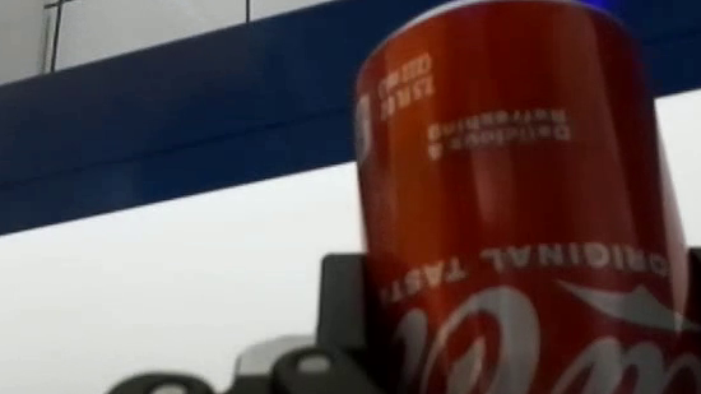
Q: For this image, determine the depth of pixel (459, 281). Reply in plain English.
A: It's roughly 13.8 cm from the lens.
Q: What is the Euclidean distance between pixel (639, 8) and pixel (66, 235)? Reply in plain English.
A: Looks like 22.8 cm.
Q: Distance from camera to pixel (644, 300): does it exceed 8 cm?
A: yes
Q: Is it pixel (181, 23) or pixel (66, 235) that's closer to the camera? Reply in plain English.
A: Pixel (66, 235).
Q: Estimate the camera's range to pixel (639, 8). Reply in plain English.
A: Its depth is about 32.0 cm.
